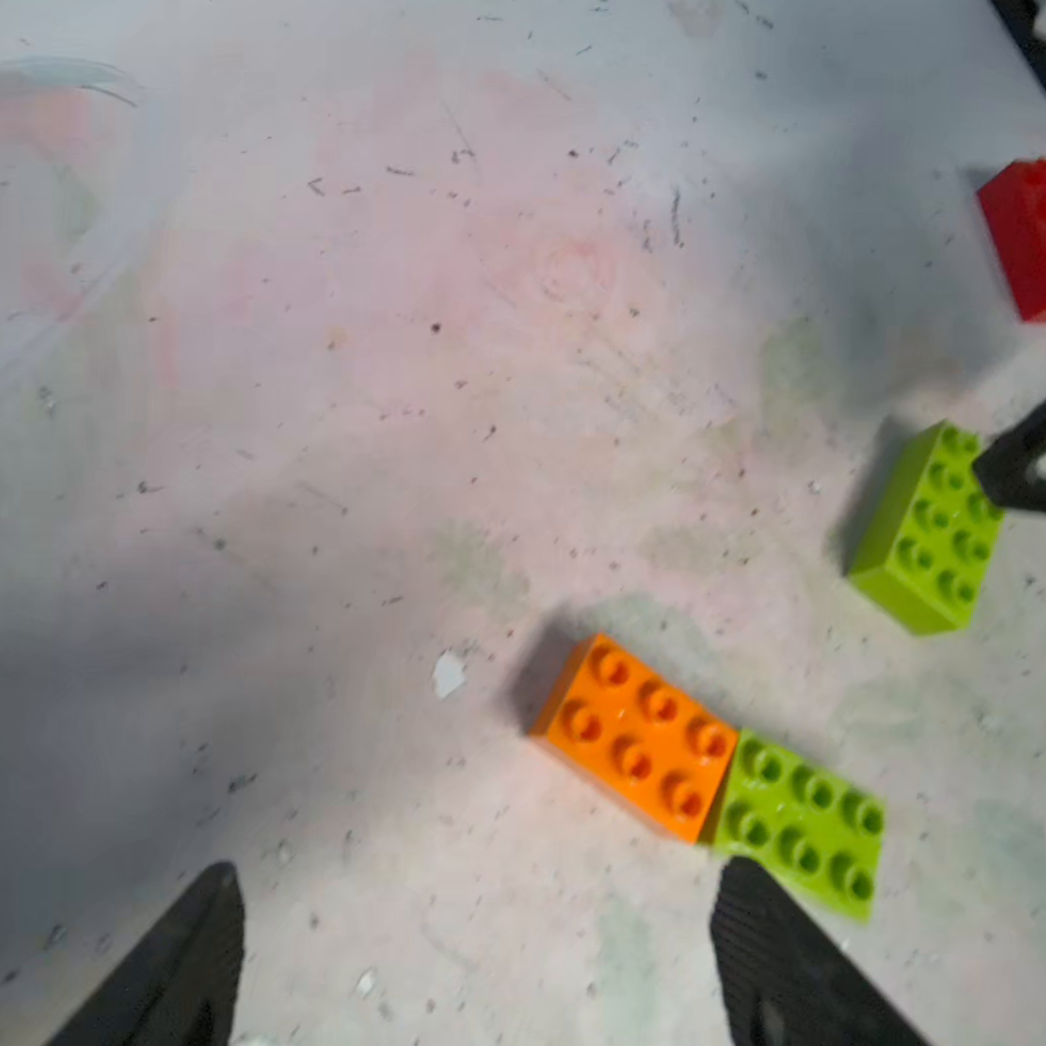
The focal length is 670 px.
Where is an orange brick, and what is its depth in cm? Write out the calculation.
Pixel: (624, 727)
Edges: (559, 679), (716, 791)
Span in the image = sqrt((716 - 559)^2 + (791 - 679)^2) = 193 px
Actual span: about 5.0 cm
Distance = focal length * actual span / span in the image = 670 * 5.0 / 193 = 17.4 cm
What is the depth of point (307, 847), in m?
0.17
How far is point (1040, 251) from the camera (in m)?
0.27
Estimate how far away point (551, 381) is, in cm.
22.7
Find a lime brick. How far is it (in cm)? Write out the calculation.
Pixel: (924, 552)
Edges: (897, 619), (979, 442)
Span in the image = sqrt((979 - 897)^2 + (619 - 442)^2) = 195 px
Actual span: about 6.5 cm
Distance = focal length * actual span / span in the image = 670 * 6.5 / 195 = 22.3 cm
